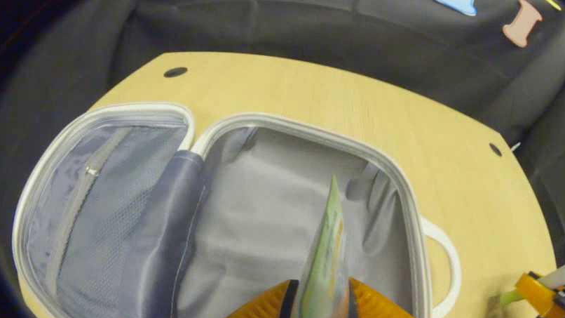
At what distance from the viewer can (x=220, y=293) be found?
0.520 feet

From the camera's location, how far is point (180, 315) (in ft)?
0.423

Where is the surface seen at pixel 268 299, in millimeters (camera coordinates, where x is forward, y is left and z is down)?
(97, 11, 82)

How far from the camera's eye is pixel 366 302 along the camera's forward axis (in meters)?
0.086

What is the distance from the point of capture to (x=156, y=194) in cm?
16.6

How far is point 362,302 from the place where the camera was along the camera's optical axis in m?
0.088

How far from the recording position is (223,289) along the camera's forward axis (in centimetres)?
16.2

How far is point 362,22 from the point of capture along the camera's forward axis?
0.498m

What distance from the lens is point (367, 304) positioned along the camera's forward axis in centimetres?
8.4

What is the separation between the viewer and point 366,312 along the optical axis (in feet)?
0.252

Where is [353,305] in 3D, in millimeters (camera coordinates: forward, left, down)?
(85, -33, 82)
